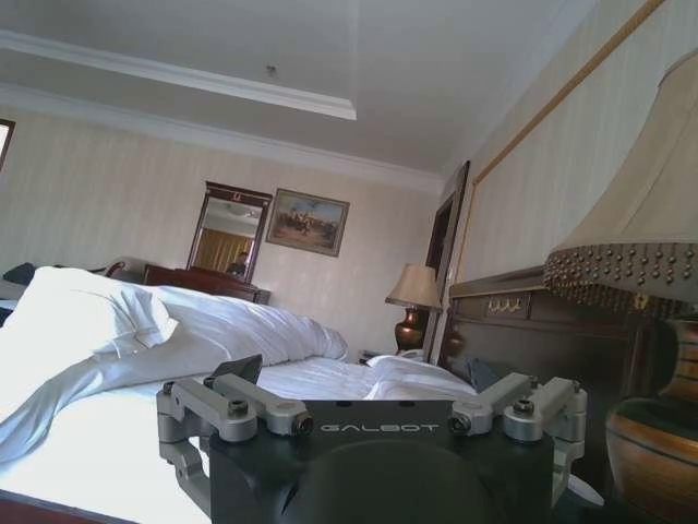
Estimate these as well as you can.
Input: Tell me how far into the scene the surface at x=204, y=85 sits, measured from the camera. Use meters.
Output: ~3.68 m
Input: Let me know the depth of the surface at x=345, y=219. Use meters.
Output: ~4.53 m
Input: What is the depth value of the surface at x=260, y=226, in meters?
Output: ~4.51 m
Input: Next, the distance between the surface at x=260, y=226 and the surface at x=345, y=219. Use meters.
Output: ~0.90 m
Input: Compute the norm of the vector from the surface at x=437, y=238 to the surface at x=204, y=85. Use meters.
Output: ~2.59 m
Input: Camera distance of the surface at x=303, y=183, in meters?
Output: ~4.58 m
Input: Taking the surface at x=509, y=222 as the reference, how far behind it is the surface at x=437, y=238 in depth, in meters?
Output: ~2.26 m
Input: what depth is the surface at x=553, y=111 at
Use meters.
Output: ~1.84 m
